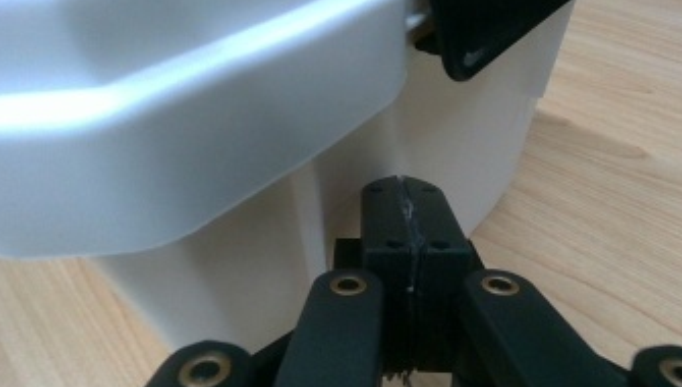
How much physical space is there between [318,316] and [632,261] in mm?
172

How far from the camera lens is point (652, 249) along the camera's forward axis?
18.5 centimetres

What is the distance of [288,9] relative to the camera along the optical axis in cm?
6.3

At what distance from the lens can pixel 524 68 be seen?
16.3 centimetres

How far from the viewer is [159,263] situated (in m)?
0.077

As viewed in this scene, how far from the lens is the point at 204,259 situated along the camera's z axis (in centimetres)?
8.0

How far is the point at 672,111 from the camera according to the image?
25.0cm

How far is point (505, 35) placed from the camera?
9.3 centimetres

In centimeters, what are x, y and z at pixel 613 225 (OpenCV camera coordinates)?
(12.3, 1.4, 19.5)

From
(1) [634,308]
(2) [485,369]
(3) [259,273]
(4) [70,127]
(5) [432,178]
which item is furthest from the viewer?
(1) [634,308]

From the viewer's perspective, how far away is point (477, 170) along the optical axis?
0.171 metres

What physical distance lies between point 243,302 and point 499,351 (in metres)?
0.053

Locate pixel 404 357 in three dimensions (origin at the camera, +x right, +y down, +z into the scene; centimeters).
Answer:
(1.2, 3.0, 8.2)

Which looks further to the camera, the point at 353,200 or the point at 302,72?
the point at 353,200

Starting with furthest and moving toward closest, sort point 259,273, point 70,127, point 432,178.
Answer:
point 432,178 > point 259,273 > point 70,127

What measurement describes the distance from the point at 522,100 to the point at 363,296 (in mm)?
138

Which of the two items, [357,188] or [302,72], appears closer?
[302,72]

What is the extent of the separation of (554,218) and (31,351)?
22.4 cm

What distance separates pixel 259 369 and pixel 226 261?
0.082 ft

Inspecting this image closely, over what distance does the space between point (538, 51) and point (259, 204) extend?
0.442ft

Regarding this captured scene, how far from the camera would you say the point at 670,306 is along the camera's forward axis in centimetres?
16.6

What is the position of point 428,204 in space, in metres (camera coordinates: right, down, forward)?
(0.018, 0.002, 0.093)

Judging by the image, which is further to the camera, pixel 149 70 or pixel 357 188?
pixel 357 188
